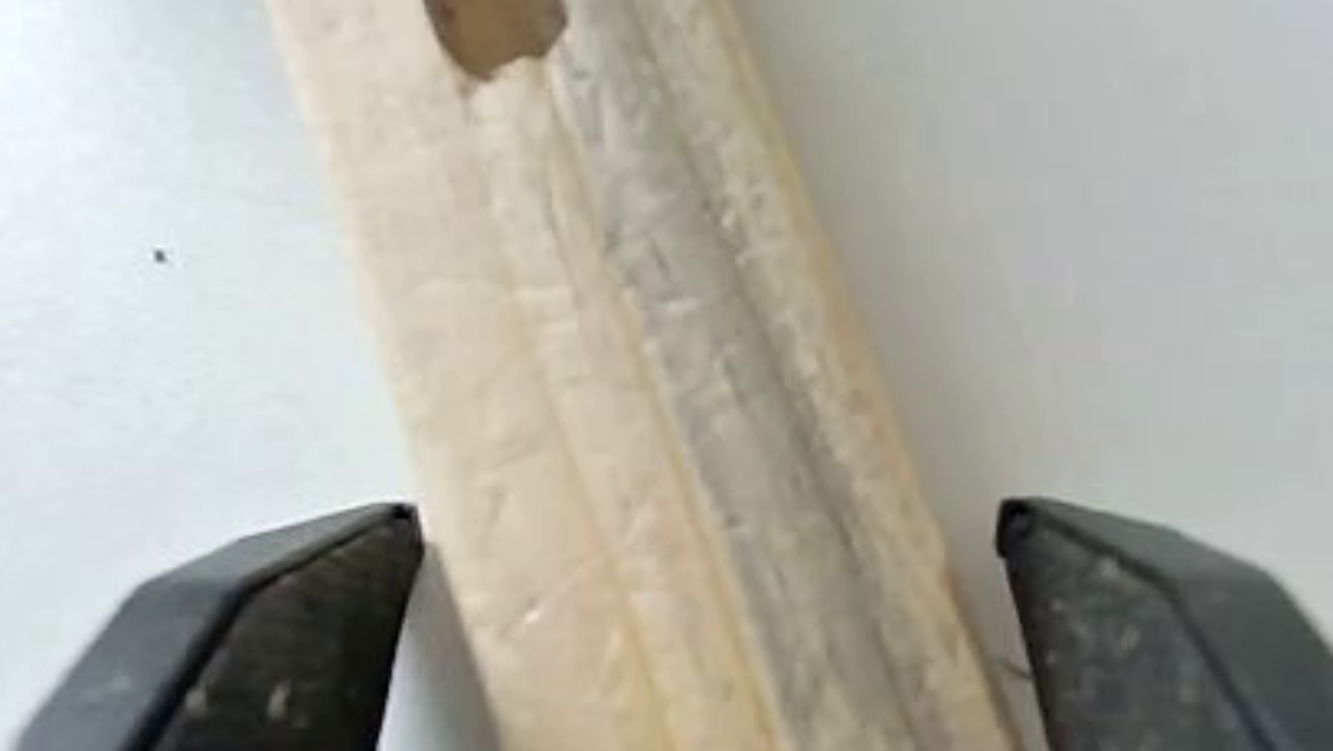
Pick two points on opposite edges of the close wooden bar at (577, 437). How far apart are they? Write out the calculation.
Real size ~ 4.0 cm
Opposite edges: (424, 487), (856, 348)
Apparent size = sqrt((856 - 424)**2 + (487 - 348)**2) = 454 px
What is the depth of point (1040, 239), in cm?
11.1
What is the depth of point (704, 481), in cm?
8.4
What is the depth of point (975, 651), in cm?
8.3
